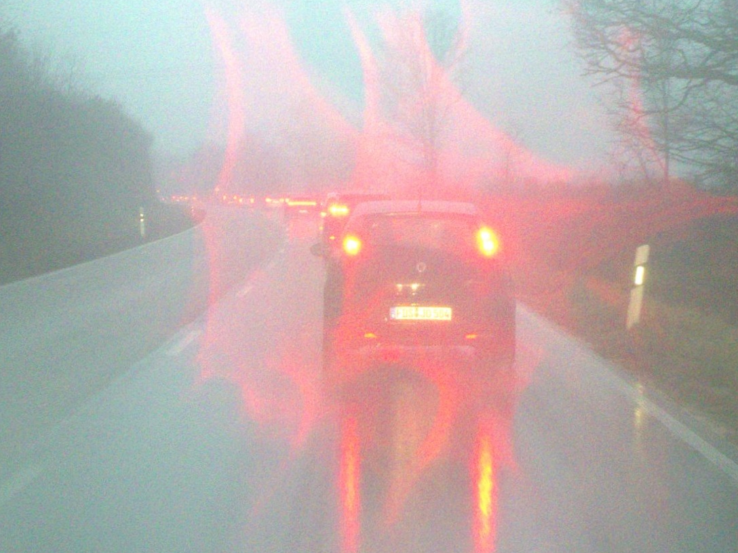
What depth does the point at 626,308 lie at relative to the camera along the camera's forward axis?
2458 centimetres

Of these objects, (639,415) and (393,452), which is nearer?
(393,452)

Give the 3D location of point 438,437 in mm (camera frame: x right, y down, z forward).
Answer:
(567, 1299, 18923)

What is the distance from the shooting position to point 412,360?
1889 cm

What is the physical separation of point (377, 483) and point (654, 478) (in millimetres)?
6355

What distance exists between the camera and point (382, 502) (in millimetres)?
18859

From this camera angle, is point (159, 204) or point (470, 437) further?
point (159, 204)

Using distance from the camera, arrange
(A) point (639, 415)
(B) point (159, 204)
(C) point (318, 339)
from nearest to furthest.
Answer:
1. (C) point (318, 339)
2. (A) point (639, 415)
3. (B) point (159, 204)

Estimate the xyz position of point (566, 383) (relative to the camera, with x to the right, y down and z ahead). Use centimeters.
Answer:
(160, 87, 1889)

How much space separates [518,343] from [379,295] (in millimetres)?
1204

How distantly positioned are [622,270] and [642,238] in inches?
15.8

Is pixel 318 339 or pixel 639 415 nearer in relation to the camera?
pixel 318 339

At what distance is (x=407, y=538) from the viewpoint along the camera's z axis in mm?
18925

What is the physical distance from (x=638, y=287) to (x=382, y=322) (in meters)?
6.29

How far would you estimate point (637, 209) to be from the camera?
2451cm

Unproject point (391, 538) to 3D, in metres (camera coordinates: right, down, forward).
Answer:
(0.19, 2.12, 18.96)

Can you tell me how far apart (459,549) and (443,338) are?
1705 millimetres

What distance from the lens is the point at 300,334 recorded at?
62.5 ft

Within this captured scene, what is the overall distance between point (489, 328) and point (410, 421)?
3.25ft

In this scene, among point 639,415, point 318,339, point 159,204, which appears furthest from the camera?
point 159,204

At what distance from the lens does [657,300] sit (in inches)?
968

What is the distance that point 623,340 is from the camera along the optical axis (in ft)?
79.8

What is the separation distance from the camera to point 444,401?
18.9m
